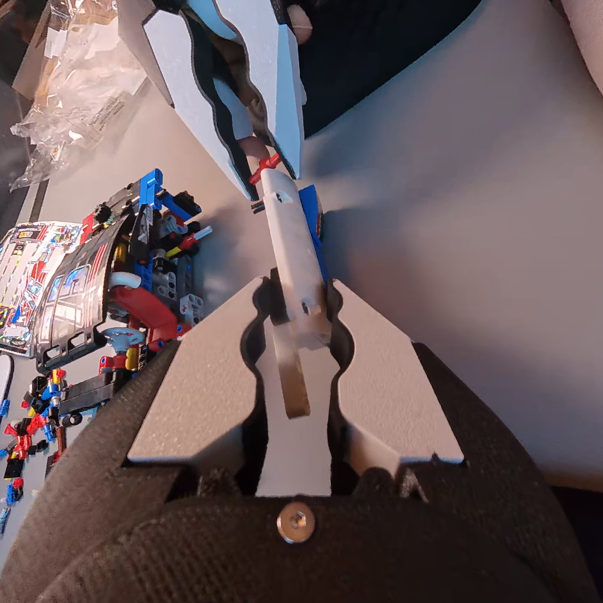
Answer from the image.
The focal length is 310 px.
> Say which is more distant from the camera: point [223, 416] or point [204, 172].
Point [204, 172].
> Say which is more distant from the camera: point [435, 292] or point [338, 255].
Point [338, 255].
> Say which is more distant from the camera: point [373, 388] or point [592, 147].
Point [592, 147].
> Could you estimate how far point [250, 434] is from the camera?
Approximately 7 centimetres.
> What's the as-the-crow-flies distance from point [223, 416] to point [435, 292]?
Approximately 12 centimetres.
> Please give distance of point [373, 388] from point [338, 255].
Approximately 12 centimetres.
> Point [250, 434] to point [592, 147], how far?
Approximately 19 centimetres.
